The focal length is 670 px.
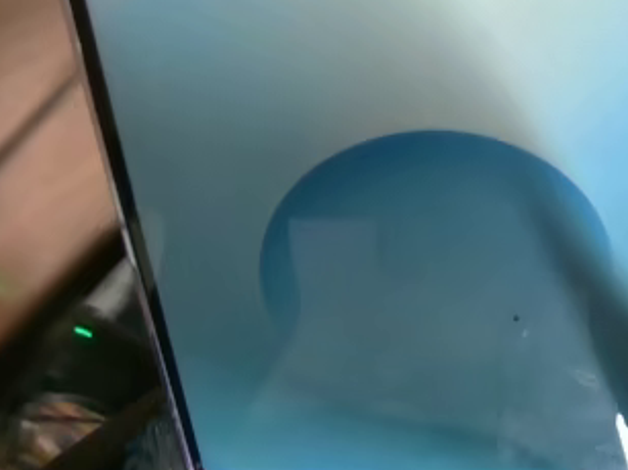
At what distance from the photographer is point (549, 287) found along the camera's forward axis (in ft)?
0.247

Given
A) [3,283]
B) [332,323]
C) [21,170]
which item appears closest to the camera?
[332,323]

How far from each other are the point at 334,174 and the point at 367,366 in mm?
27

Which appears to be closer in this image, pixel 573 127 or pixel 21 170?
pixel 573 127

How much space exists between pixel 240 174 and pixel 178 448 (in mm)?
42

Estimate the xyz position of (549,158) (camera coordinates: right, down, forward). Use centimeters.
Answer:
(2.5, -0.8, 6.8)

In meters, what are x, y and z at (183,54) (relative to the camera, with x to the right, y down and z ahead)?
(-0.013, -0.018, 0.069)

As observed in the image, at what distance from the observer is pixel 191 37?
0.068 metres

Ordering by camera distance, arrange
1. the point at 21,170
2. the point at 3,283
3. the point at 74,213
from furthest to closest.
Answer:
the point at 74,213, the point at 3,283, the point at 21,170

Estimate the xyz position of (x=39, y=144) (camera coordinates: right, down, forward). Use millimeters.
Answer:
(-140, -48, 373)

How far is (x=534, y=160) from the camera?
0.068 metres

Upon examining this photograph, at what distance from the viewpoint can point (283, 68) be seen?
0.068 m

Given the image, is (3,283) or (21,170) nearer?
(21,170)

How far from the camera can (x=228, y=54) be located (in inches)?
2.70

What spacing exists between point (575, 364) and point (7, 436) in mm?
470

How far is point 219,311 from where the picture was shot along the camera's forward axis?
8.5 centimetres

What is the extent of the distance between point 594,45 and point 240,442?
0.225 ft

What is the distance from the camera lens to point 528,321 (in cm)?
7.8

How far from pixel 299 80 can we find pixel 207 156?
0.045 ft

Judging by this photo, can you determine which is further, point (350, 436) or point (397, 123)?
point (350, 436)

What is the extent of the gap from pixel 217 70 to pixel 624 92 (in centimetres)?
4.2

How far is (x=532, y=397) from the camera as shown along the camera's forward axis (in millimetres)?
83

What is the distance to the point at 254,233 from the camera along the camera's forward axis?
7.9 centimetres
